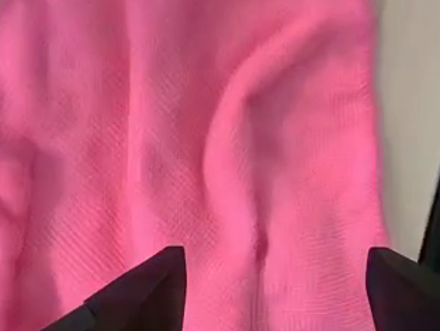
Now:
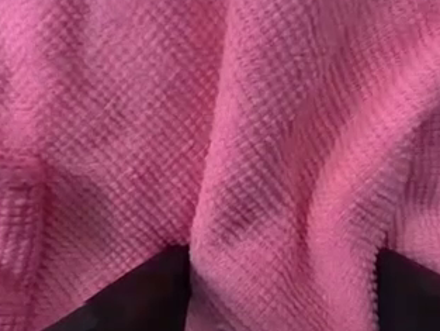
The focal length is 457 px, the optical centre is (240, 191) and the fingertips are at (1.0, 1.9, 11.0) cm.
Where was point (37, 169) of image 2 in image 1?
[25, 147]
